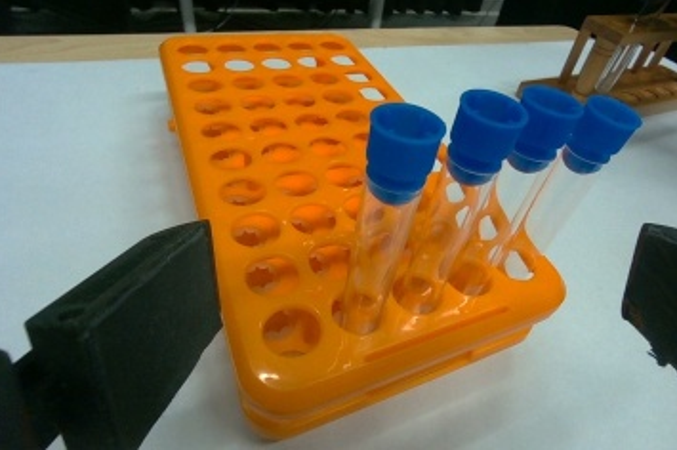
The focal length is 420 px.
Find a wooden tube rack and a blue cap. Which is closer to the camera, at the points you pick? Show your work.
Wooden tube rack: pixel (653, 88), depth ≈ 43.0 cm
Blue cap: pixel (407, 130), depth ≈ 9.1 cm
Depths: 9.1 < 43.0
Closer to the camera: blue cap
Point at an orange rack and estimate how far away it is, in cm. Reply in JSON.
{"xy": [275, 94], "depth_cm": 22.7}
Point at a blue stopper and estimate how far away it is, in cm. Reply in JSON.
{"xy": [609, 121], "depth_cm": 11.5}
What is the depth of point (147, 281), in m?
0.064
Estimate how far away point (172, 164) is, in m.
0.244
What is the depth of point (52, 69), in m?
0.295
